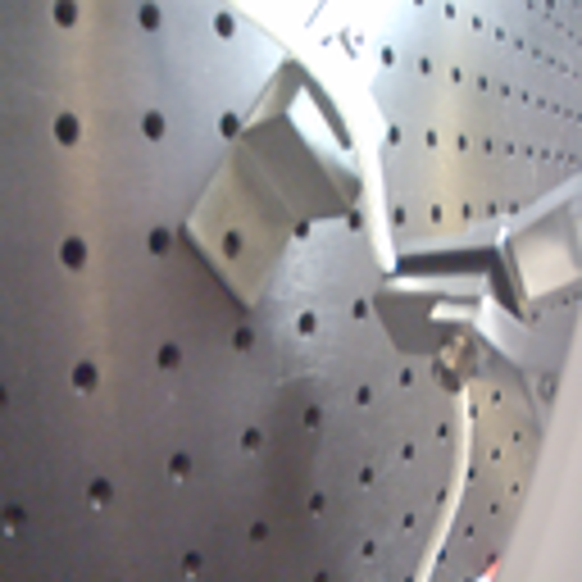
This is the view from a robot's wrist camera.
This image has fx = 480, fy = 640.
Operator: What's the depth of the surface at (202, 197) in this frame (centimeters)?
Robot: 13.0 centimetres
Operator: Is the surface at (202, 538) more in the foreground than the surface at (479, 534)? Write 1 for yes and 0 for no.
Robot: 1
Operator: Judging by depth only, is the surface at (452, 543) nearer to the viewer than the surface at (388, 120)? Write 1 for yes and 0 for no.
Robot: 0
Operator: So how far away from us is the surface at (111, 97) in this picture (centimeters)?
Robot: 11.7 centimetres
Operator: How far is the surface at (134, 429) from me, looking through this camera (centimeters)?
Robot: 12.3 centimetres
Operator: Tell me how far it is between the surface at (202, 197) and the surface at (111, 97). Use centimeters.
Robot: 3.3 centimetres
